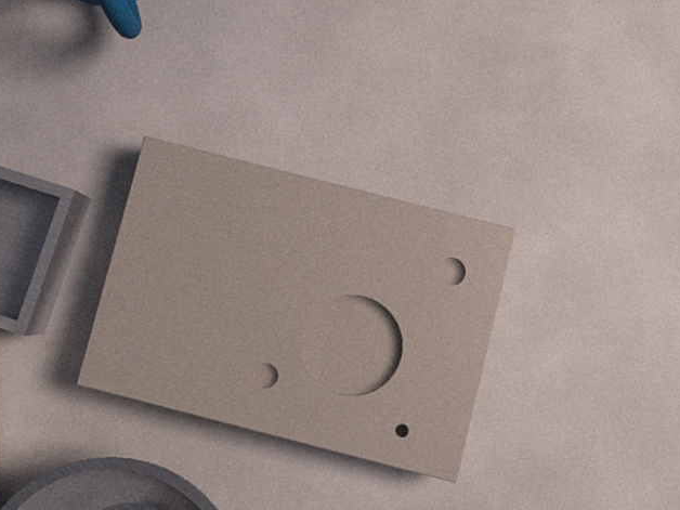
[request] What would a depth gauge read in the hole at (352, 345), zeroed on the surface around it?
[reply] 5 mm
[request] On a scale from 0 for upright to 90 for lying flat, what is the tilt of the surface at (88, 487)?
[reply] 33°
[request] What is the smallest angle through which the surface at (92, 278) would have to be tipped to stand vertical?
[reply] 90°
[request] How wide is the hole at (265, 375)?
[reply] 11 mm
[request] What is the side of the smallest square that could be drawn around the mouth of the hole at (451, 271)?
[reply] 12 mm
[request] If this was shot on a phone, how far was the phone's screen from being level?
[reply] 5°
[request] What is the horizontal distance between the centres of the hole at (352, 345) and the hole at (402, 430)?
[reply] 42 mm
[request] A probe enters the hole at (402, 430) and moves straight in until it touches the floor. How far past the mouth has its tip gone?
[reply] 8 mm
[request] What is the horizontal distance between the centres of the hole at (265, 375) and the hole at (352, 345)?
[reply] 40 mm
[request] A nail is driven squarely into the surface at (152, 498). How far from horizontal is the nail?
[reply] 39°
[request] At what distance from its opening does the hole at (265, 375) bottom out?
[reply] 3 mm
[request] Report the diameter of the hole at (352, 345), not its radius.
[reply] 44 mm
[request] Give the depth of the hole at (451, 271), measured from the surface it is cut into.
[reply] 3 mm
